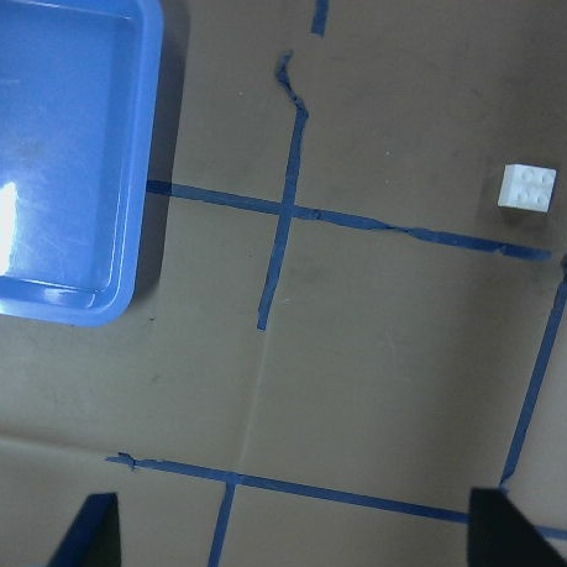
**Suppose the image is a map with north at the top. Is the block at [526, 188] north of the torn tape strip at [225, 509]? Answer in JSON.**
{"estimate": "yes"}

**To check whether a tray fits between them, you run a ruler from the block at [526, 188] toward the torn tape strip. Which way in the picture does it point, left or right? Answer in JSON.**
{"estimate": "left"}

**Is a leftward move in the image the correct choice for getting from the block at [526, 188] to the torn tape strip? Answer in JSON.**
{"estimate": "yes"}

